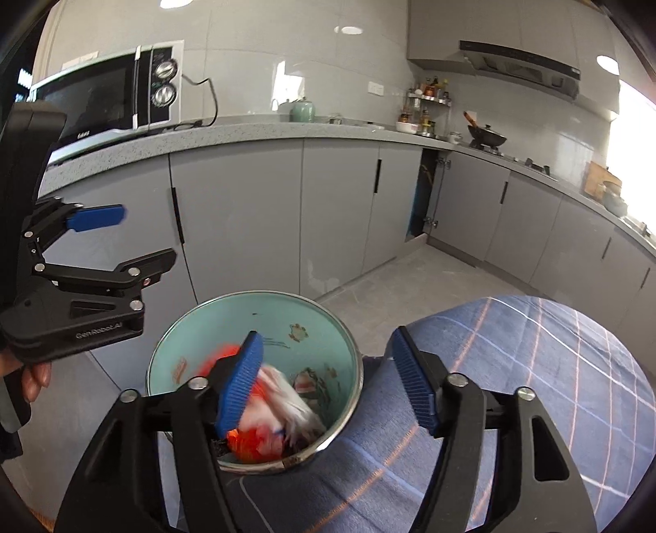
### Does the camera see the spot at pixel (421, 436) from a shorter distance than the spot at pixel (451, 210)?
Yes

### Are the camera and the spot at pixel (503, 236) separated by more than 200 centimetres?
No

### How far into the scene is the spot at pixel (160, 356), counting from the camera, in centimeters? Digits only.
22

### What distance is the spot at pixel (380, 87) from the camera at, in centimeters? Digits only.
148

